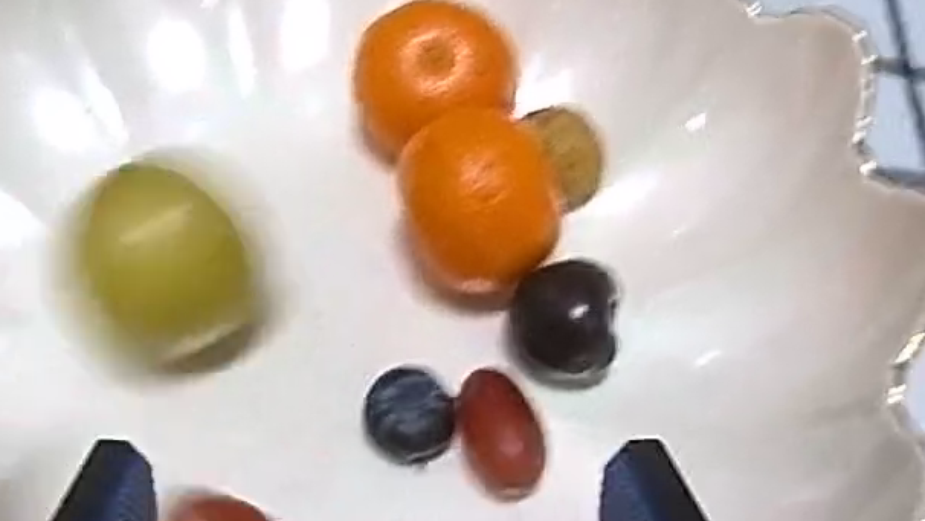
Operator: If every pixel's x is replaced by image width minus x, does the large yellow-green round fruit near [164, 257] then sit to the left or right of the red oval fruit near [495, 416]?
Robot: right
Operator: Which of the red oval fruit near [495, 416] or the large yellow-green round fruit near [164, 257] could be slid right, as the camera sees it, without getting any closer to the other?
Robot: the red oval fruit
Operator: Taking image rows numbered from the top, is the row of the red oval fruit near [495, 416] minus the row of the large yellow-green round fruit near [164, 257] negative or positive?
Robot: positive
